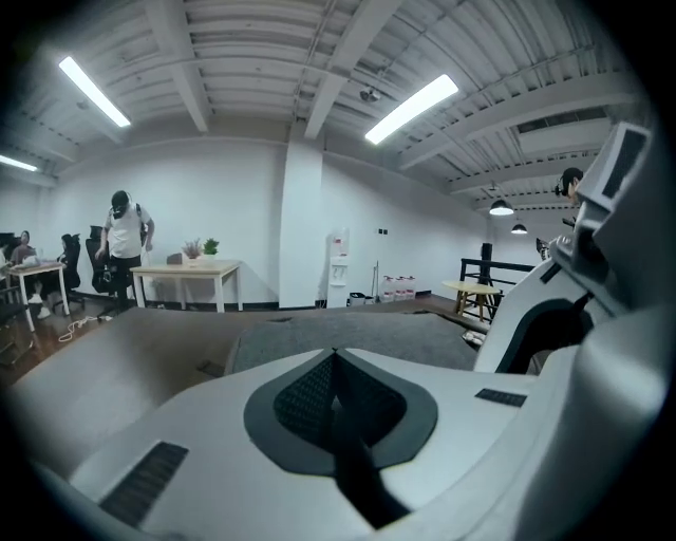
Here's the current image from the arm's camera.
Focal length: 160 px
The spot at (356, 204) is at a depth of 2.794 m.
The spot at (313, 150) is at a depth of 2.168 m.
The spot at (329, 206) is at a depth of 2.620 m.
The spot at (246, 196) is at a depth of 2.103 m.
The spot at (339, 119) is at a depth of 2.039 m.
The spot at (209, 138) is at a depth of 1.675 m.
